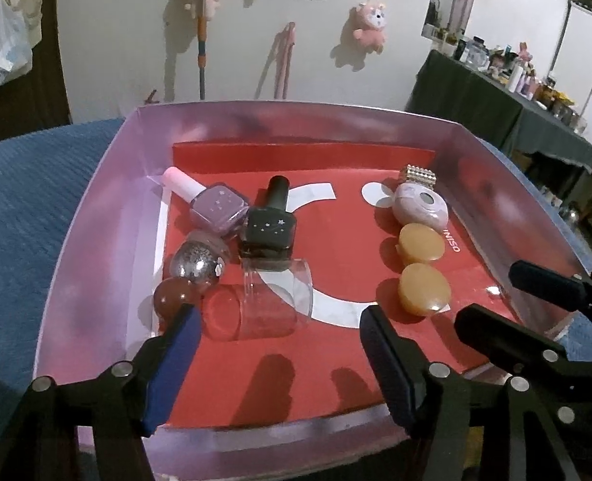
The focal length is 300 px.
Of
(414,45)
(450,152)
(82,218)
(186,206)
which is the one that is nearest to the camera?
(82,218)

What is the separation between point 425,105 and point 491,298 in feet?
4.988

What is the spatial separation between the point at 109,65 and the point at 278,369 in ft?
4.771

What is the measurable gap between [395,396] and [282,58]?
1418mm

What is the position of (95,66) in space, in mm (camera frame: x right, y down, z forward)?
(-903, -798, 953)

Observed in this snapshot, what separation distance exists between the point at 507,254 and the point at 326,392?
0.688ft

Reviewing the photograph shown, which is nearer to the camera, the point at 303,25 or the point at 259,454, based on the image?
the point at 259,454

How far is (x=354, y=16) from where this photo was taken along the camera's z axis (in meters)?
1.073

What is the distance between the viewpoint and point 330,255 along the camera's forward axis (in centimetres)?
20.9

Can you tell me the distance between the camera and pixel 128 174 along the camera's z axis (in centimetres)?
18.4

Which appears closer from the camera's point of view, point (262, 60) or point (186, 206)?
point (186, 206)

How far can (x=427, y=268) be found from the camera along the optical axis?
0.191 metres

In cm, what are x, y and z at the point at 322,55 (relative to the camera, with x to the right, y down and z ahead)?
(13.8, -87.6, 121.2)

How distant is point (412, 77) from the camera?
1.373 meters

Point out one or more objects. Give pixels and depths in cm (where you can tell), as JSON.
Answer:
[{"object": "pink-walled tray", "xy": [98, 234], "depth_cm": 13.1}, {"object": "clear glass cup", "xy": [259, 300]}]

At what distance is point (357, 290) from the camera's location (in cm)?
19.2

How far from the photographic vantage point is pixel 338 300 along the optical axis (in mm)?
184

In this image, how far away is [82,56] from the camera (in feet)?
2.905
